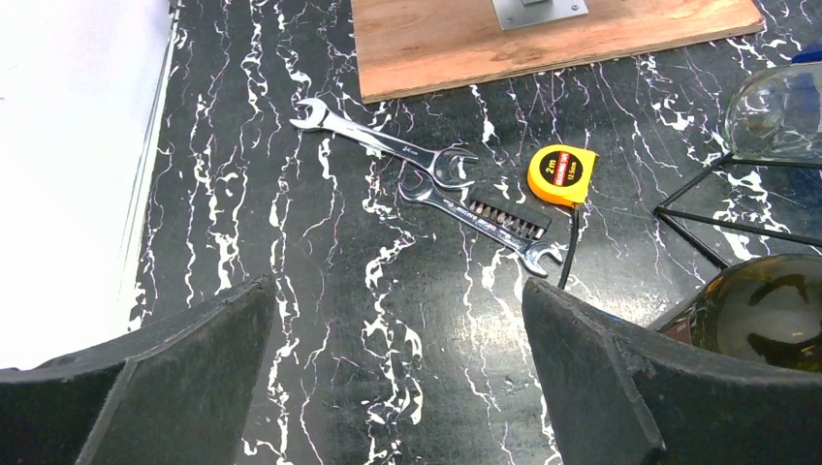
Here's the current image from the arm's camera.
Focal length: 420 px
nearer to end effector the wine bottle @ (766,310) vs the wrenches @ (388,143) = wine bottle
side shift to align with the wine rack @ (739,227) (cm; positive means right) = 30.1
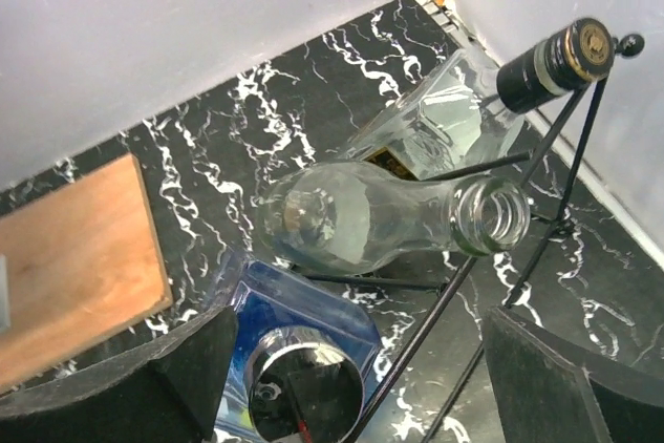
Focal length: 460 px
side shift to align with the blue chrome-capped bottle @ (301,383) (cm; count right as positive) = -1.1
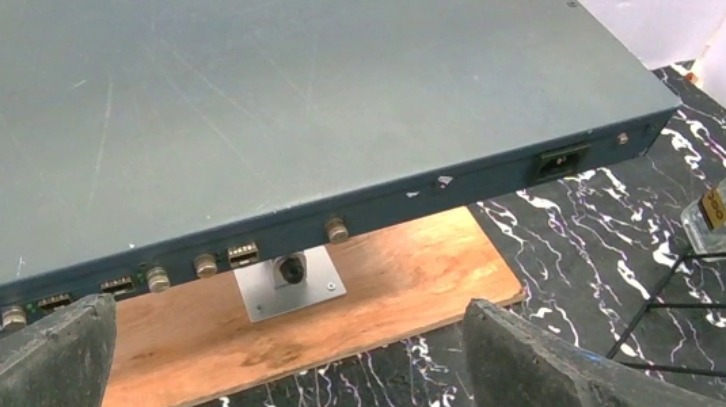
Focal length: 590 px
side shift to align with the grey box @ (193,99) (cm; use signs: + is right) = -5.3
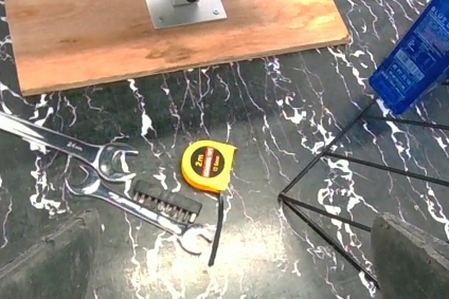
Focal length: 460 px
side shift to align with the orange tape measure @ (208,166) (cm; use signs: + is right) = -3.5
